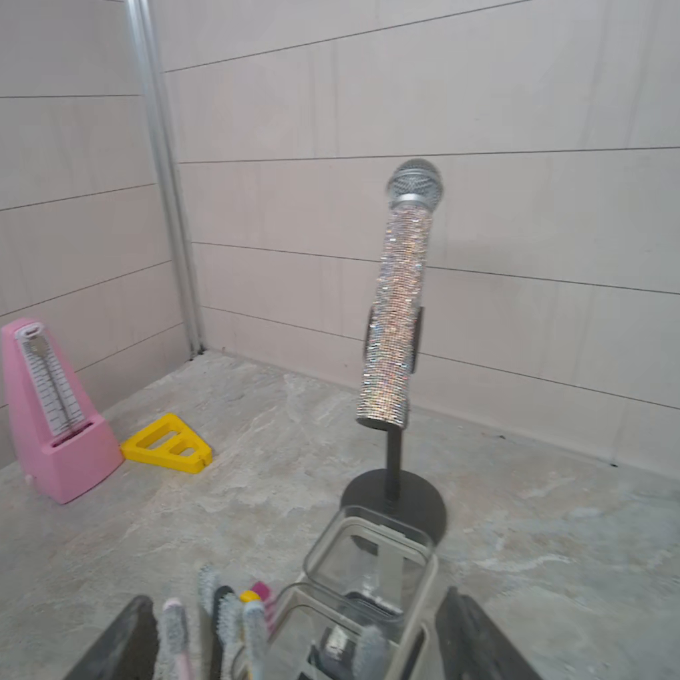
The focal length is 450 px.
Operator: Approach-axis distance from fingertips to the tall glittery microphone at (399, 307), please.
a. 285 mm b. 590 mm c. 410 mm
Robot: a
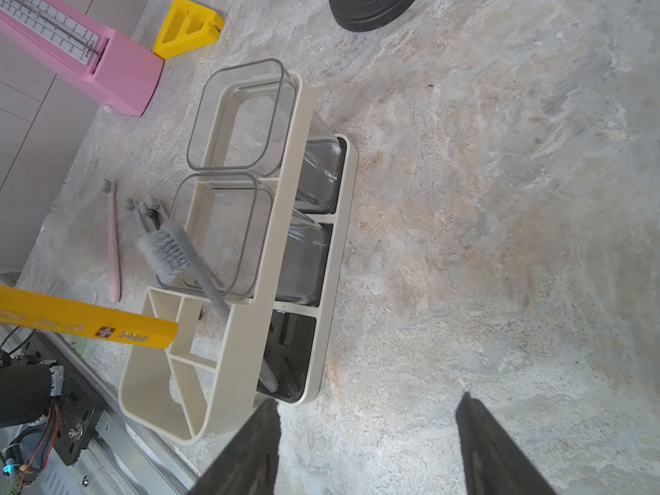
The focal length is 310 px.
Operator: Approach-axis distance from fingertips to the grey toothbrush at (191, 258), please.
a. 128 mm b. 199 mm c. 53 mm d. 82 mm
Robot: d
